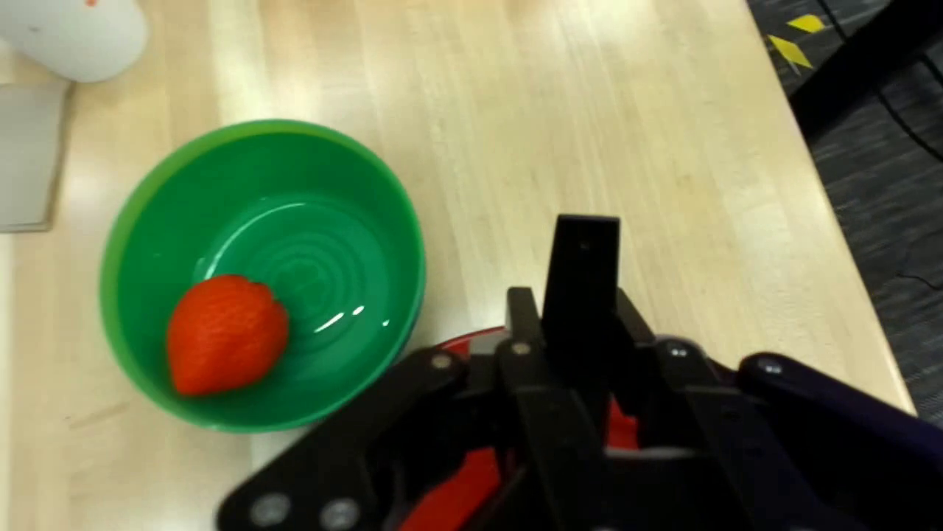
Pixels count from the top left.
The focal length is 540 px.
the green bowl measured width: 4.8 inches.
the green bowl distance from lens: 10.0 inches.
